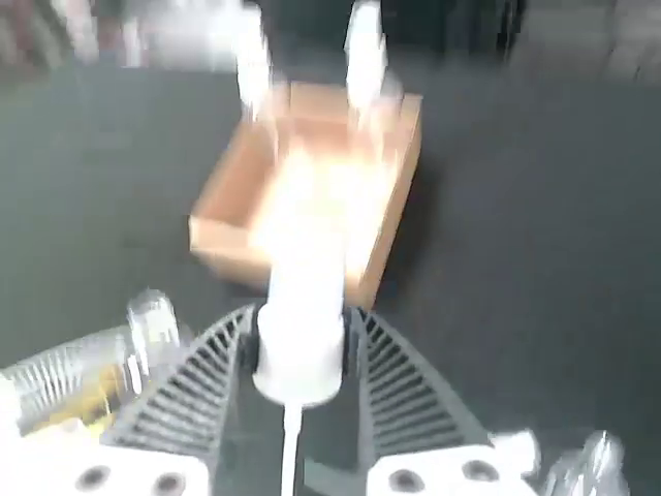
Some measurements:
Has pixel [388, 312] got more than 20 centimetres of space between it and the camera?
Yes

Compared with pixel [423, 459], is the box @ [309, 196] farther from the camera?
Yes

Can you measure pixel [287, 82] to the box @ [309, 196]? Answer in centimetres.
Around 16.0 centimetres

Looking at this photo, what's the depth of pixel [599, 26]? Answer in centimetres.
Around 114.3 centimetres

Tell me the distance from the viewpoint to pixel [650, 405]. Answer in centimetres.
Around 28.4 centimetres

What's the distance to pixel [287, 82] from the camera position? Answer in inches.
Around 20.1 inches

